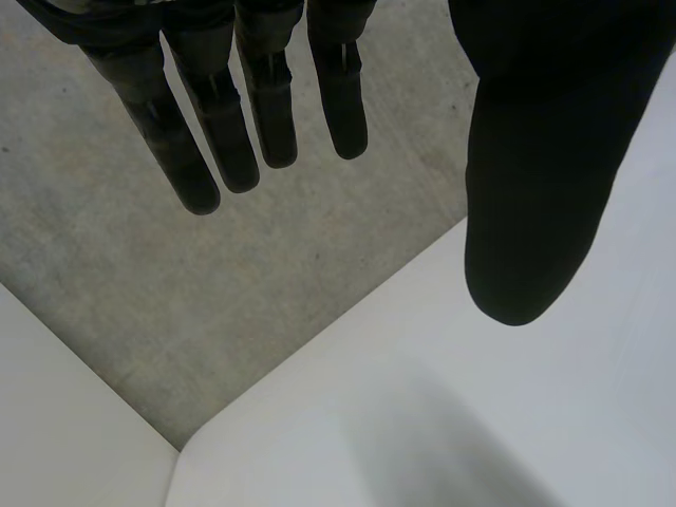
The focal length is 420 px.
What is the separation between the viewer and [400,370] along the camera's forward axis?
44.4 cm

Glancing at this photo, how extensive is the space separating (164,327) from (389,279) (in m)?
0.351

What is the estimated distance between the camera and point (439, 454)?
318 millimetres

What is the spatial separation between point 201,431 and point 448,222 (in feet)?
1.679

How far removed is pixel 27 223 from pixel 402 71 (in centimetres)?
57.0

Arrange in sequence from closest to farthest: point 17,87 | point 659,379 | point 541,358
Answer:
1. point 659,379
2. point 541,358
3. point 17,87

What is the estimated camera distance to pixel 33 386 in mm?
483

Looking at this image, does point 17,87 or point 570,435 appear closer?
point 570,435

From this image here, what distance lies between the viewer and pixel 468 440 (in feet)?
1.028

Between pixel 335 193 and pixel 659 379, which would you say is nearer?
pixel 659 379

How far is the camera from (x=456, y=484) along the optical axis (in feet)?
0.948

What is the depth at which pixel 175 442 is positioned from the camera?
0.647m

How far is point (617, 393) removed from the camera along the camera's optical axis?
0.267 m

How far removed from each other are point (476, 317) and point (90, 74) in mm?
569

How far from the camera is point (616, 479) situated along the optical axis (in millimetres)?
228

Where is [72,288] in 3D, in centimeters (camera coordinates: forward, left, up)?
(58.3, 37.8, -4.5)

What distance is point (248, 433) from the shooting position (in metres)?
0.538

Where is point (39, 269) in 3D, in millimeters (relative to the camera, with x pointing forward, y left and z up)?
(570, 416, -18)

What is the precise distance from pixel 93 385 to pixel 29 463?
0.176 metres

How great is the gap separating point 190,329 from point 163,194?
20.3 cm

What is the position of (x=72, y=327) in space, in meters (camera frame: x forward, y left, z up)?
(0.593, 0.385, -0.103)

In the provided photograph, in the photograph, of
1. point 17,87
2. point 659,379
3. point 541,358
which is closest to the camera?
point 659,379
